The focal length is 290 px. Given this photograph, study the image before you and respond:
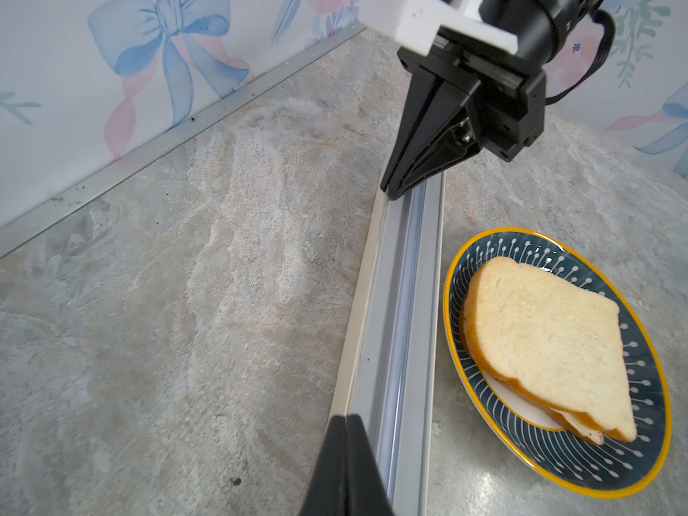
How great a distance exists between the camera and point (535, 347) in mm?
219

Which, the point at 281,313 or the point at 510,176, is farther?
the point at 510,176

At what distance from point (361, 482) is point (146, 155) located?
32.3 centimetres

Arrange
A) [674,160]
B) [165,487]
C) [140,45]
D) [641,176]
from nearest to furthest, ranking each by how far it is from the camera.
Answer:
[165,487], [140,45], [641,176], [674,160]

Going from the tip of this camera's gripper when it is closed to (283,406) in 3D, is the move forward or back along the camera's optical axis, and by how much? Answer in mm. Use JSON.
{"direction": "forward", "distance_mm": 107}

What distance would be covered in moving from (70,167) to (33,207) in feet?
0.135

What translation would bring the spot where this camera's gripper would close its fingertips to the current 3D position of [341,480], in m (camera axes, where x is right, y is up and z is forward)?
(-0.001, 0.004, -0.029)

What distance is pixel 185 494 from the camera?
17.1cm

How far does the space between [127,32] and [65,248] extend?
17.2 centimetres

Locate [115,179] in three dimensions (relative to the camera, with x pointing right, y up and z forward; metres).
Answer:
(-0.203, 0.065, 0.259)

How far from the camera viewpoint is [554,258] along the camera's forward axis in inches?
11.39

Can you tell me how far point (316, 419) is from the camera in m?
0.202

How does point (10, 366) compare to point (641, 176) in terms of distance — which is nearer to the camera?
point (10, 366)

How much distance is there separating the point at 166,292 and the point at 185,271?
20mm

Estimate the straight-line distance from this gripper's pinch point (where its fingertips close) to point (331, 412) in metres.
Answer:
0.080

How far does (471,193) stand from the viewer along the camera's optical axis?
0.356 metres

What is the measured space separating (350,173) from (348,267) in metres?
0.112

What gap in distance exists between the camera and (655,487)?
0.773 feet

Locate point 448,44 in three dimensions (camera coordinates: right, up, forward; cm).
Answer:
(6.6, 12.5, 18.3)

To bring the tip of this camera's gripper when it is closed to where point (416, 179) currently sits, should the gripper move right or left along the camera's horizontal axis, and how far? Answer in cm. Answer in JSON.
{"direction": "right", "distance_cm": 5.3}

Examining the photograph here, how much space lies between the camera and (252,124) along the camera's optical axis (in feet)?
1.066

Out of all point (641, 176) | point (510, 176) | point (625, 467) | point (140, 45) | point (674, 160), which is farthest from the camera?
point (674, 160)

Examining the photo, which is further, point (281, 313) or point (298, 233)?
point (298, 233)

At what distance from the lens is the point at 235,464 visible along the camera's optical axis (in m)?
0.182

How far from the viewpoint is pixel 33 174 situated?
9.28 inches

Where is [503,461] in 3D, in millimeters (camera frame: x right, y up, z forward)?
(122, -145, 217)

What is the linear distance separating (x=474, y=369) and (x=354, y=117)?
30.4 cm
